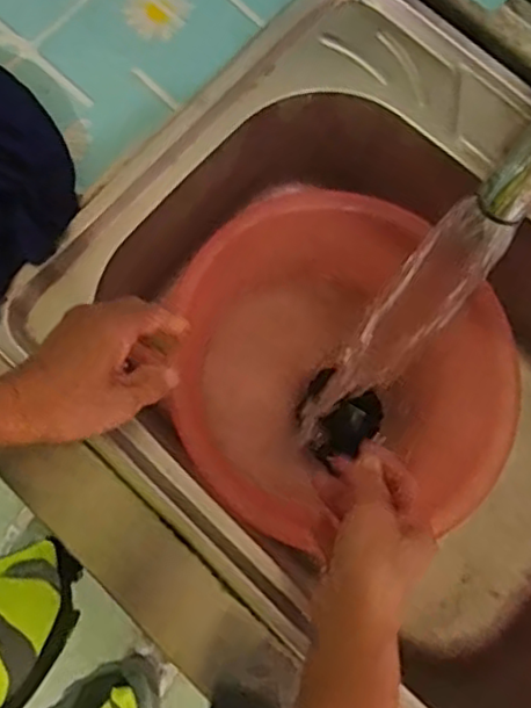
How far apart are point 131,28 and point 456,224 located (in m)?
0.343

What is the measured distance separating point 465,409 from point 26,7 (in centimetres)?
48.9

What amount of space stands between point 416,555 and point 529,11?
15.19 inches

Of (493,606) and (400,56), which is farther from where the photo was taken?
(493,606)

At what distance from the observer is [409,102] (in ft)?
1.866

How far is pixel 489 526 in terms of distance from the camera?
2.402 ft

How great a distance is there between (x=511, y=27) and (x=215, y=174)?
0.817 feet

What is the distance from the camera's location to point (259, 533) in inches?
21.39

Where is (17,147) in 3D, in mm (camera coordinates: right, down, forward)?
(-172, -142, 492)

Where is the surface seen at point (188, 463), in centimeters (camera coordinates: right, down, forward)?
(-5.6, 7.8, 54.7)

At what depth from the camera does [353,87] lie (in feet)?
1.891

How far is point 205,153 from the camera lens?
55.6 cm

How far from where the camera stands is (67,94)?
0.547 meters

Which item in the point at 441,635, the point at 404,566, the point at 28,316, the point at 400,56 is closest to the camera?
the point at 404,566

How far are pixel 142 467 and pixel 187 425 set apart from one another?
0.182 ft

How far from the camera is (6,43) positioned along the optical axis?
0.547m

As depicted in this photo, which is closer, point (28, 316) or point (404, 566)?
point (404, 566)

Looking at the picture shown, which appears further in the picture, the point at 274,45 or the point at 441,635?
the point at 441,635

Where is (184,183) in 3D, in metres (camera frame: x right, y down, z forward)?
(-0.062, -0.131, 0.561)

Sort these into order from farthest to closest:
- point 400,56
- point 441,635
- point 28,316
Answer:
1. point 441,635
2. point 400,56
3. point 28,316

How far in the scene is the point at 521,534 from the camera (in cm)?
72.8

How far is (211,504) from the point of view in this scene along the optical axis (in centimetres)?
53.4

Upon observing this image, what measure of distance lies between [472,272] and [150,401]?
208mm
